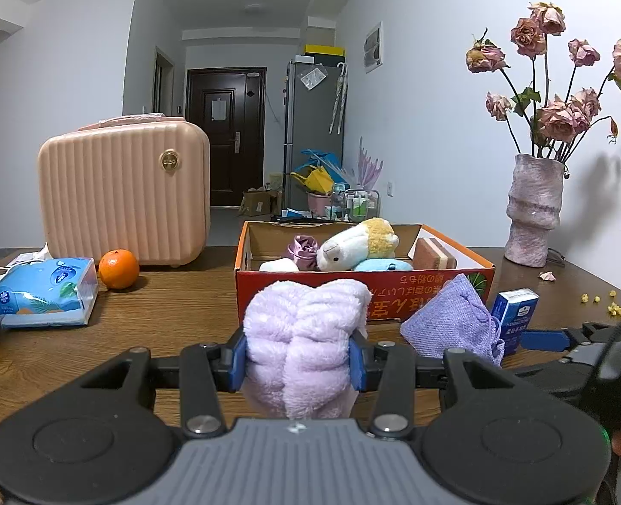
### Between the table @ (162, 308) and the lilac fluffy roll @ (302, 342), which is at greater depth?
The table is more distant.

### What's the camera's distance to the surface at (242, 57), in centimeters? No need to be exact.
Close to 402 cm.

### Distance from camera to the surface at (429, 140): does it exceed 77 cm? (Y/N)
Y

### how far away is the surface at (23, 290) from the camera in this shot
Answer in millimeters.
Around 266 mm.

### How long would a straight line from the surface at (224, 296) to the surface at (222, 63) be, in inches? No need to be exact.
They're about 185 in apart.

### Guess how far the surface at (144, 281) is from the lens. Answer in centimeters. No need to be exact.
About 44 cm from the camera.

